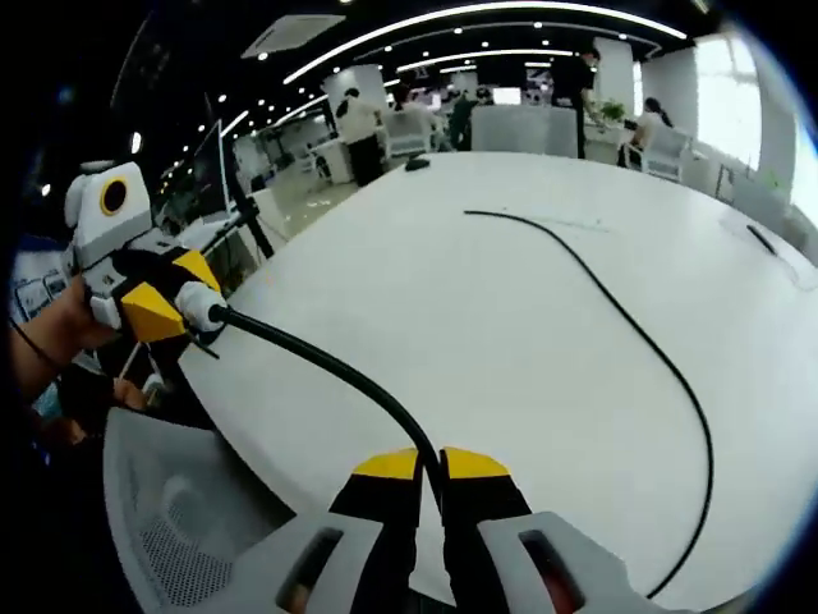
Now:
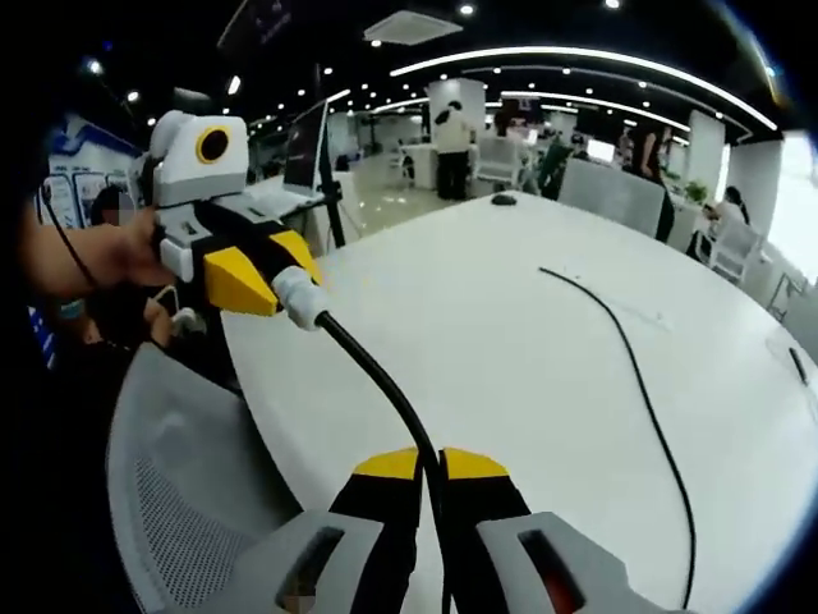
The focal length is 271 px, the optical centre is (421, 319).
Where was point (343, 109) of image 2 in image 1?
[246, 132]
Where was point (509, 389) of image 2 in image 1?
[464, 330]
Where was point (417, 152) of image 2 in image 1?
[327, 150]
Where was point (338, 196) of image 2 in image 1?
[254, 211]
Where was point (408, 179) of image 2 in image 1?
[325, 179]
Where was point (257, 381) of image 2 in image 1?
[225, 409]
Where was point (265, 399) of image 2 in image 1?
[236, 423]
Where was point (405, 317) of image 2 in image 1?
[344, 298]
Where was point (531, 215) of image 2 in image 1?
[446, 169]
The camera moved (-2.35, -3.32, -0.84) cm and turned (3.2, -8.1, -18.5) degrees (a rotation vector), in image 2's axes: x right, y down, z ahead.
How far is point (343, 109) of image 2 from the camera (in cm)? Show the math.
Match in image 1: (246, 132)
Lens distortion: too large to triangulate
Depth by eye: about 437.4 cm
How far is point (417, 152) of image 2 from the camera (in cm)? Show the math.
Match in image 1: (327, 150)
Lens distortion: too large to triangulate
Depth by eye: about 358.6 cm
